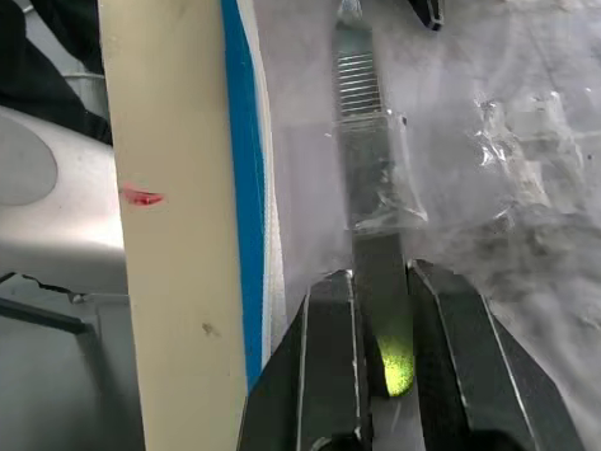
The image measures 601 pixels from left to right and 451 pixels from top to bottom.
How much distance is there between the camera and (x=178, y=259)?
0.342 feet

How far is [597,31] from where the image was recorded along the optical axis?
120 millimetres

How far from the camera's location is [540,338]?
0.095 meters

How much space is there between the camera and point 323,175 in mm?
105

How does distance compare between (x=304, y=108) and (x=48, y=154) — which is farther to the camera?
(x=48, y=154)

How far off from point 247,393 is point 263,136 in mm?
53

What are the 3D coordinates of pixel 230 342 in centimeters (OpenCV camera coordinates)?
(-1.3, 2.3, 9.7)

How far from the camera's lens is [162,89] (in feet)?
0.390

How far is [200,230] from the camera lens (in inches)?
4.16

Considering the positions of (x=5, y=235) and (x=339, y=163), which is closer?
(x=339, y=163)

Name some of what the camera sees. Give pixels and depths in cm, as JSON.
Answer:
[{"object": "instrument", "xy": [364, 127], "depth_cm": 10.9}]

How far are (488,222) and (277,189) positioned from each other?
0.146ft

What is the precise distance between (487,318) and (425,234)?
0.031 m

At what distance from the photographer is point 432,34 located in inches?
4.72

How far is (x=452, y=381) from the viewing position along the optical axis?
0.062 metres

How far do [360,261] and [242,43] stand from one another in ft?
0.188

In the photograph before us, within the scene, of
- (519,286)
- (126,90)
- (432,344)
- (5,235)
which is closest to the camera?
(432,344)

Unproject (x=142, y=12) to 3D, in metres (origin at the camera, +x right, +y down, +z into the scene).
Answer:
(-0.038, -0.052, 0.126)
